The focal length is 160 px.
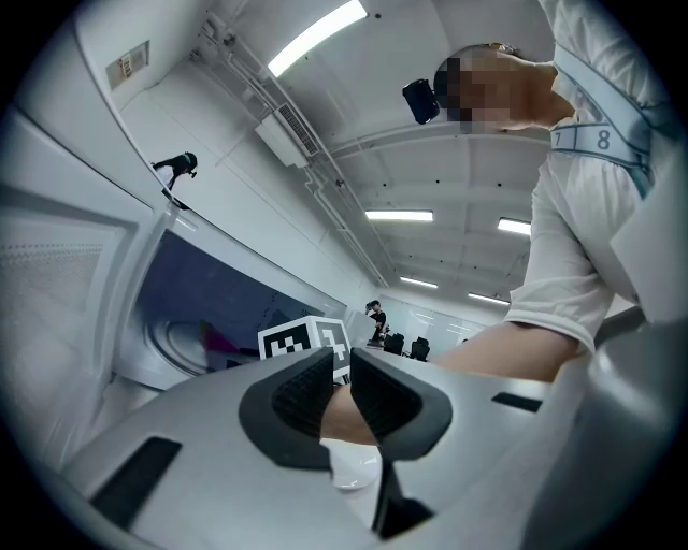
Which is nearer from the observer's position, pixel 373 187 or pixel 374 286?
pixel 373 187

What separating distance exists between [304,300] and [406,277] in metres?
5.52

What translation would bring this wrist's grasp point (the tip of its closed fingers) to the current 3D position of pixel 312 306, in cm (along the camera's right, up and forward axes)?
(-6.4, -1.0, 17.5)

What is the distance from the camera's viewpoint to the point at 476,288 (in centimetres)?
460.3

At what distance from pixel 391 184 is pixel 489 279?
4221mm

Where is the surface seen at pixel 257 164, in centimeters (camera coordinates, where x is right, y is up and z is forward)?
(-143.8, 179.3, 224.7)

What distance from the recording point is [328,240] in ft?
13.00

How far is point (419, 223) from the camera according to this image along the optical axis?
3.61m

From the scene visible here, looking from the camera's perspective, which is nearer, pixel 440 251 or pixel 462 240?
pixel 462 240

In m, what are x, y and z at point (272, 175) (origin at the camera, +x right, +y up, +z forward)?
(-1.261, 1.715, 2.514)

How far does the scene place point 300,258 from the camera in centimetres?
346.0

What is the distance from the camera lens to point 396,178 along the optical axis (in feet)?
9.05

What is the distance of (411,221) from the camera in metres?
3.69

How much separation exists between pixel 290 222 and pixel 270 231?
47.1cm

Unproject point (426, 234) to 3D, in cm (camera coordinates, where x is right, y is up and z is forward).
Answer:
(212.6, 95.2, 385.7)

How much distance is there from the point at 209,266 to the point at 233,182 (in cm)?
258.7

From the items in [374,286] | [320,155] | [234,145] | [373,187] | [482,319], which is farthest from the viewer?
[374,286]

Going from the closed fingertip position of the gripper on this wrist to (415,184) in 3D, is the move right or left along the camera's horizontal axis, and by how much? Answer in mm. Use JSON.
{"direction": "right", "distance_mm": 1338}

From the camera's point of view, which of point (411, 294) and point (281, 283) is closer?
point (281, 283)

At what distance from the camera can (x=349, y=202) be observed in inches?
140.04

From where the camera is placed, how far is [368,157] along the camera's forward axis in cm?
255.1

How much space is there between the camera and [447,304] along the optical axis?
4907 mm

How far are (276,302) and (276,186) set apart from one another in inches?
115.55

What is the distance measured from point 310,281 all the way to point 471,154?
3915mm

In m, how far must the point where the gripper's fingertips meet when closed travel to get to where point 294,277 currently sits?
0.17

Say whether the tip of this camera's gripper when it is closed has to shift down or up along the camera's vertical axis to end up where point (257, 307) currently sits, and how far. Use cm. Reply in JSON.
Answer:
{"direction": "down", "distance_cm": 5.7}

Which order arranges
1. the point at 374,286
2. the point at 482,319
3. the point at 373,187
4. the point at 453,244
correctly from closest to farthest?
the point at 373,187
the point at 453,244
the point at 482,319
the point at 374,286
